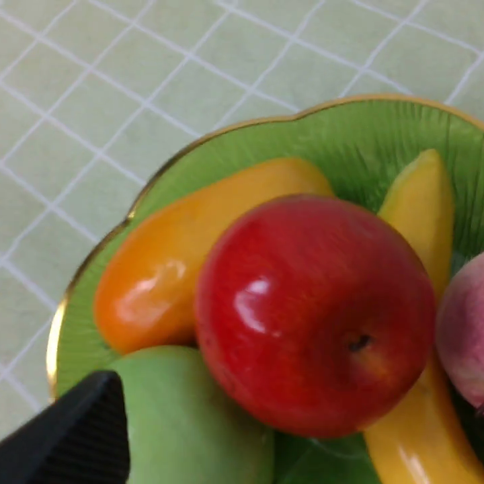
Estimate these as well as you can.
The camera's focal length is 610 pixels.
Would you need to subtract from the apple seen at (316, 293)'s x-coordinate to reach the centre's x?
Yes
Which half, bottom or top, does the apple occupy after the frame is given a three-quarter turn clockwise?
Top
